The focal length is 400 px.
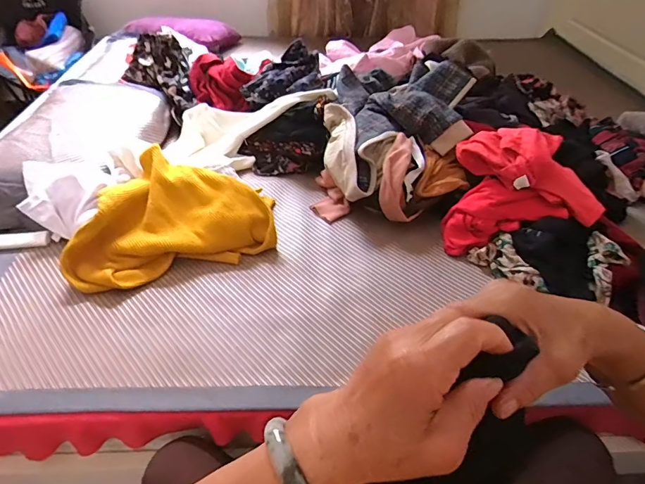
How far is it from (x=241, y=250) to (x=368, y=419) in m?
0.659

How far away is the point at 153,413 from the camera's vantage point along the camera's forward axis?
0.618 metres

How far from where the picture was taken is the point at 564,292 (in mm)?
729

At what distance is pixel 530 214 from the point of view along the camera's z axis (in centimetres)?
77.8

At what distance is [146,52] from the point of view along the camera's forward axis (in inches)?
49.24

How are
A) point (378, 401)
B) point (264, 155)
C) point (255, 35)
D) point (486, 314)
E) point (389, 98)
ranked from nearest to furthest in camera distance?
point (378, 401), point (486, 314), point (389, 98), point (264, 155), point (255, 35)

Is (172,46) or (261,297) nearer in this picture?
(261,297)

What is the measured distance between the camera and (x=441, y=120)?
3.010 feet

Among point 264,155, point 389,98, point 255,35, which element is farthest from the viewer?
point 255,35

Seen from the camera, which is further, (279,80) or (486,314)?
(279,80)

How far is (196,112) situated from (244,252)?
0.513 m

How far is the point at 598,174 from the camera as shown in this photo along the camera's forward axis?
88.3 centimetres

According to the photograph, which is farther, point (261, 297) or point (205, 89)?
point (205, 89)

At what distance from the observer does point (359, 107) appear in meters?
1.031

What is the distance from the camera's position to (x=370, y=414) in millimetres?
225

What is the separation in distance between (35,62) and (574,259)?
1.954 meters

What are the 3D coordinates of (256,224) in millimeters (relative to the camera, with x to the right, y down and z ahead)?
(-140, -37, 855)

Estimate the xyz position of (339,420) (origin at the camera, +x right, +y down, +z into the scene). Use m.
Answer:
(0.010, 0.106, 0.239)

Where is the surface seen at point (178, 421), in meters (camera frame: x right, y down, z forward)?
(-0.221, 0.276, 0.618)

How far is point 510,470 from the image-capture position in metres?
0.601

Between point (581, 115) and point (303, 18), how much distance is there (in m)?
1.230

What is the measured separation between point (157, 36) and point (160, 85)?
0.500 feet

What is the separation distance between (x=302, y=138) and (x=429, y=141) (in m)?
0.314
